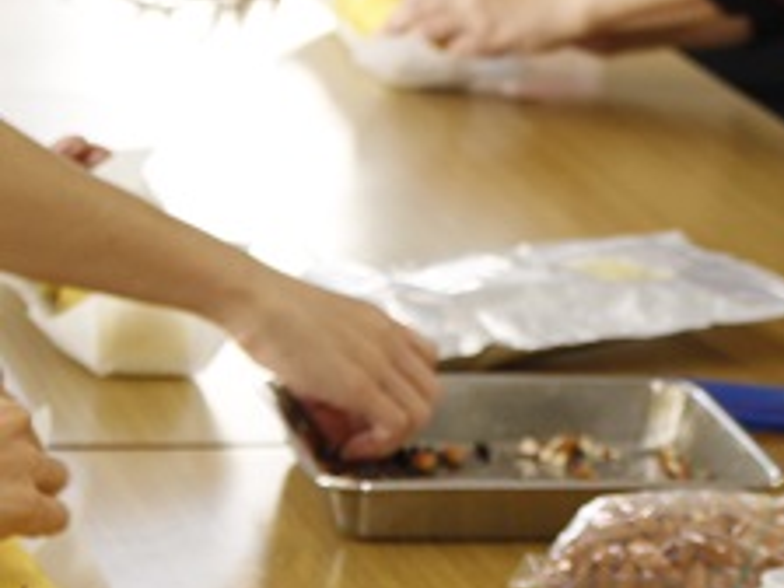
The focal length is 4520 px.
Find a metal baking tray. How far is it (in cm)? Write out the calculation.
Location: (519, 477)
Edges: (316, 481), (743, 432)
Span in the image = sqrt((743 - 316)**2 + (481 - 432)**2) = 430 px
Real span ~ 23.0 cm
Distance = focal length * real span / span in the image = 4520 * 23.0 / 430 = 241.8 cm
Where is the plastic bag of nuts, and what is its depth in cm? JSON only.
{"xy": [715, 547], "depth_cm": 224.8}
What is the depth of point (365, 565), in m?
2.300
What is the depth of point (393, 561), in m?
2.307
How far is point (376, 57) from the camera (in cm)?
322.7
